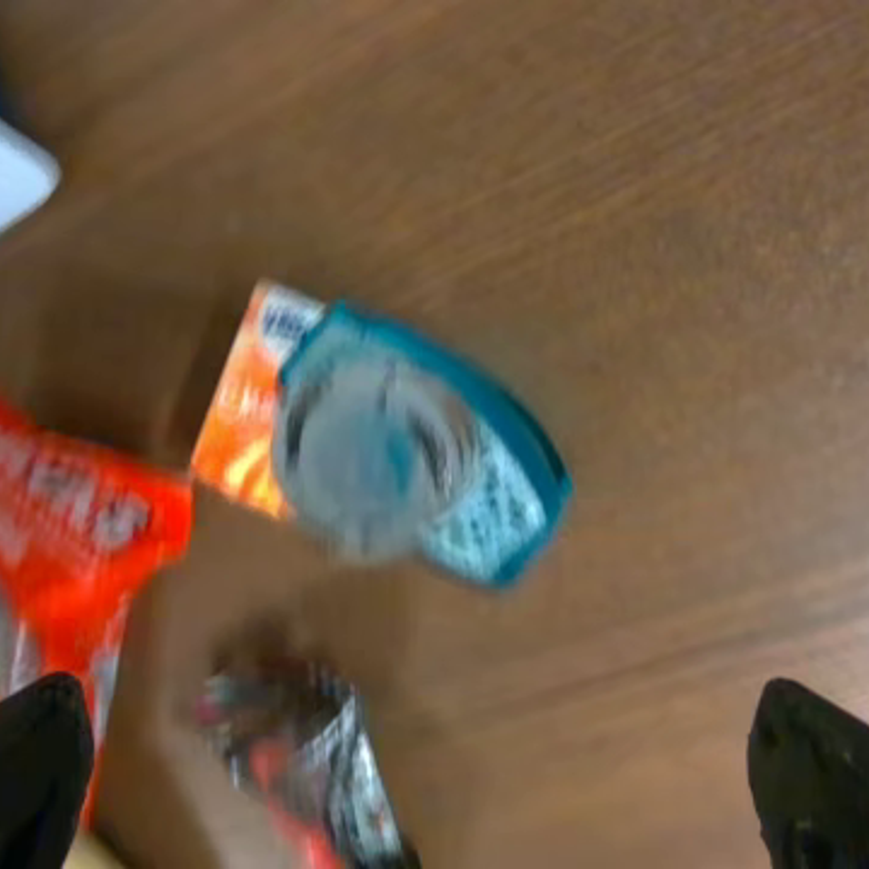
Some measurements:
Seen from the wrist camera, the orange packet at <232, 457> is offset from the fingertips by 0.07 meters to the left.
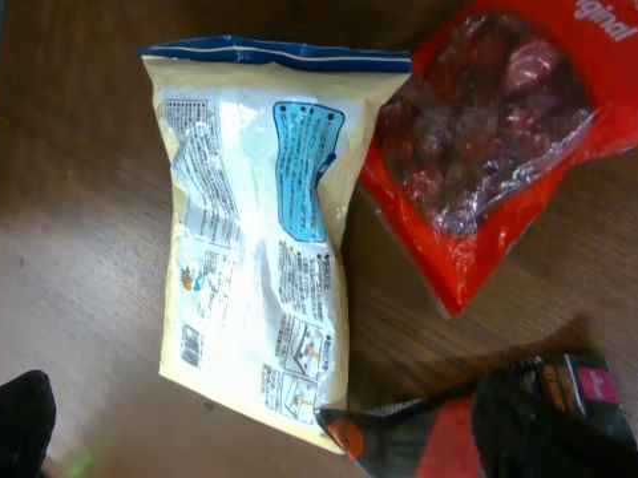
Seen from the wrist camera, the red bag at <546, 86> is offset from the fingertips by 0.10 meters to the right.
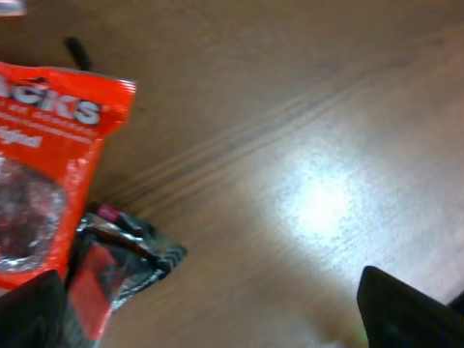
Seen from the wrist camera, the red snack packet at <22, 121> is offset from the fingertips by 0.11 meters to the left.
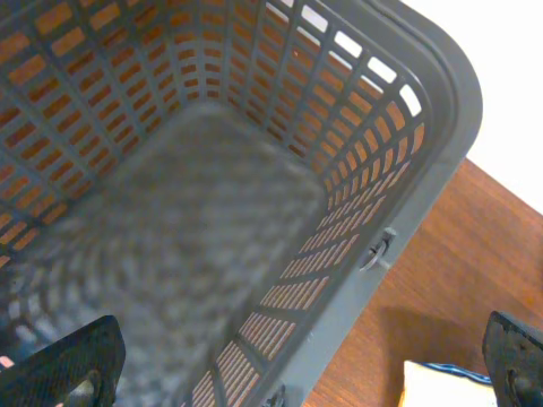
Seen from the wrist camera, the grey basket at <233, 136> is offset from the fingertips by 0.10 meters to the left.
